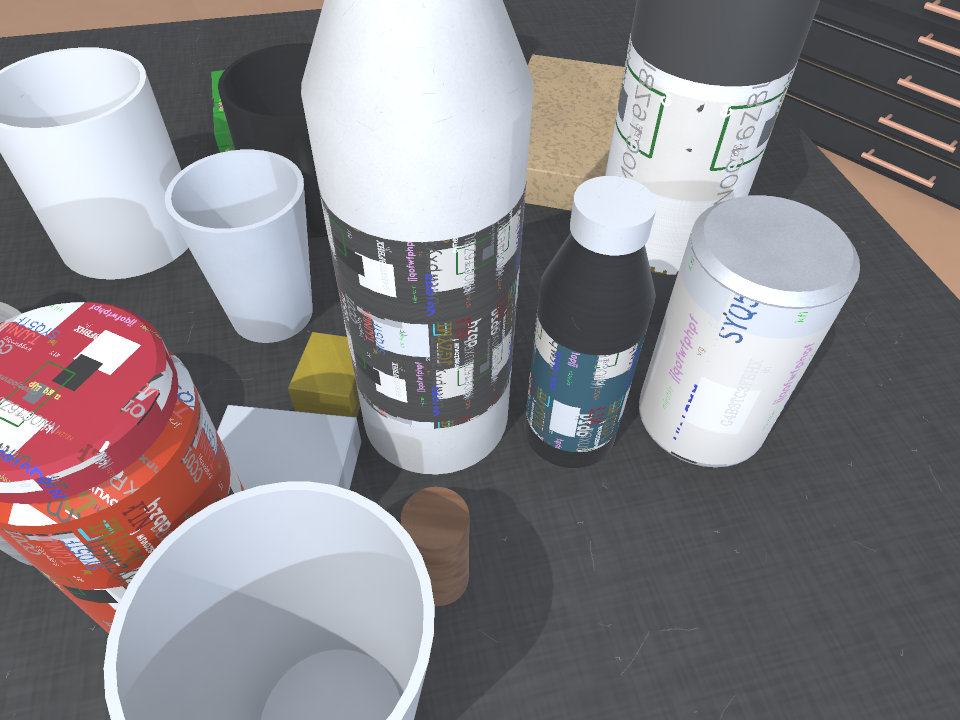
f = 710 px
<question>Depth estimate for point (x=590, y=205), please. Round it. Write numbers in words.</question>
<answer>ten inches</answer>
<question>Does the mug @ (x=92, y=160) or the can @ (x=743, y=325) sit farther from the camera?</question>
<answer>the mug</answer>
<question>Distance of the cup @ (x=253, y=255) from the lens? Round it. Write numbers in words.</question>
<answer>fourteen inches</answer>
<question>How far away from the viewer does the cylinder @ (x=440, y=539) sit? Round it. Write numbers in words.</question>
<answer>eleven inches</answer>
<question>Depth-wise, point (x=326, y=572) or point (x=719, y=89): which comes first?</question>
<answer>point (x=326, y=572)</answer>
